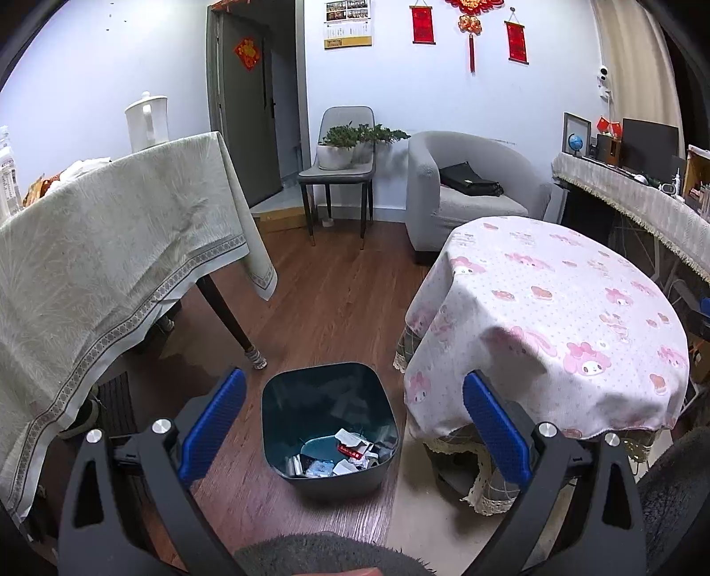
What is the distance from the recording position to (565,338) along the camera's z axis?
0.724 ft

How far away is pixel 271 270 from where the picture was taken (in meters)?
0.664

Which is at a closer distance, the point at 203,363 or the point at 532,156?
the point at 203,363

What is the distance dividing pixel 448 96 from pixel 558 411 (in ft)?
5.874

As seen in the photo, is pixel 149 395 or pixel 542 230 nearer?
pixel 542 230

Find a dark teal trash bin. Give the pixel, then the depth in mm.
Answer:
(326,421), 627 mm

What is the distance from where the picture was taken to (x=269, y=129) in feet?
7.786

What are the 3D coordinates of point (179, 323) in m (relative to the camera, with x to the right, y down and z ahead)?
(-0.786, 0.133, 1.052)

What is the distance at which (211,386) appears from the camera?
78.8cm

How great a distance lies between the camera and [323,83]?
1412 mm

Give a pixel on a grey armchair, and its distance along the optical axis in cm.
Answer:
(473, 209), 111.4 cm

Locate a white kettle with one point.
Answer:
(147, 118)

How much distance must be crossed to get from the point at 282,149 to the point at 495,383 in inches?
124.73

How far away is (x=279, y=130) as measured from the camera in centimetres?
255.5

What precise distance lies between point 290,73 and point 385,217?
2.289m

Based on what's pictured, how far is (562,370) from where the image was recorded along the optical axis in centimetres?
19.1

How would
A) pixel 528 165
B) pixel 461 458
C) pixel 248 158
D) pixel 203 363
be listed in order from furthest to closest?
pixel 248 158 → pixel 528 165 → pixel 203 363 → pixel 461 458

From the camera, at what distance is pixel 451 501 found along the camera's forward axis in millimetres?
480

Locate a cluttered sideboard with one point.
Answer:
(644,195)

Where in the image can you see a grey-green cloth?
(102, 248)

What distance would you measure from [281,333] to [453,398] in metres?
0.797

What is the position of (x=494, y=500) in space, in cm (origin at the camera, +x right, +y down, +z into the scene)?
(20.1, 29.2, 26.3)
